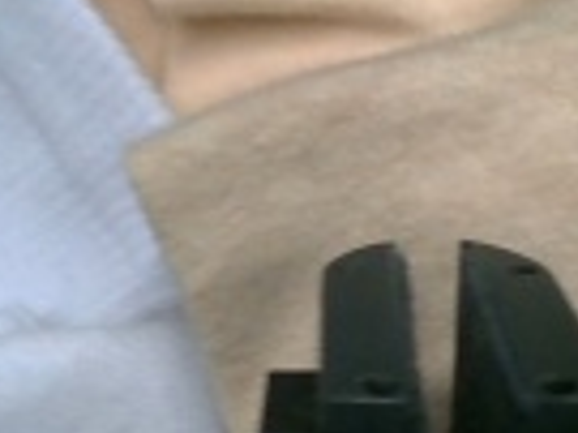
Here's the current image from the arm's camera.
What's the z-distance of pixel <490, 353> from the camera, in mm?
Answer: 84
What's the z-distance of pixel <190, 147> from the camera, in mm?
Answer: 99
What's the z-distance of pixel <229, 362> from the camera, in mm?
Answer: 99
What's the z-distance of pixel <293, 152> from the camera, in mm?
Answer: 100
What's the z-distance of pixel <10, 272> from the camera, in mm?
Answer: 143
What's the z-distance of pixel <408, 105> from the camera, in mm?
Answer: 100
